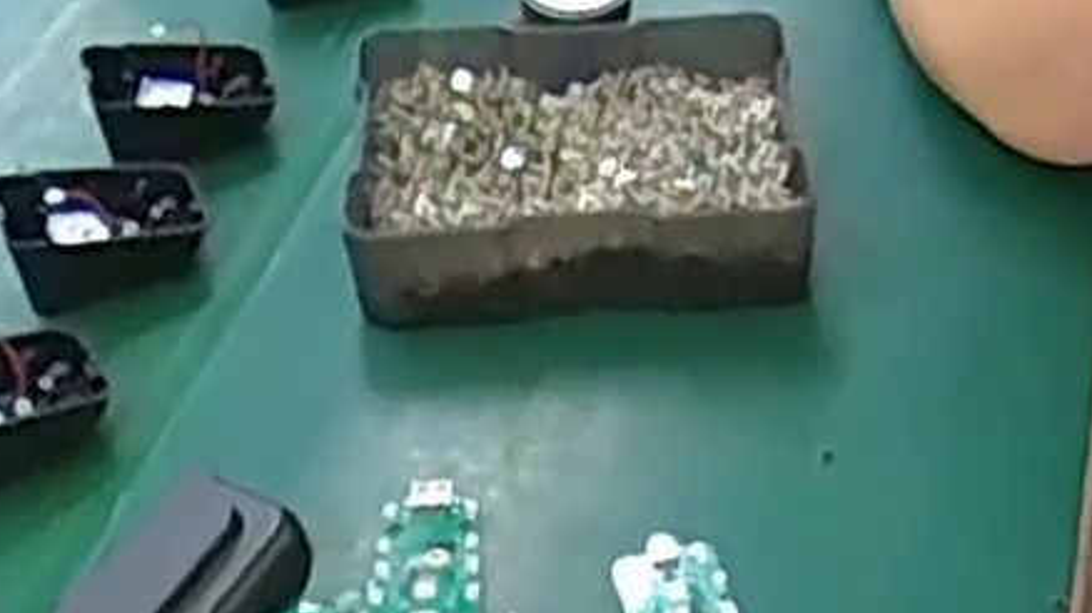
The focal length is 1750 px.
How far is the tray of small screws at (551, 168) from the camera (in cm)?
63.9
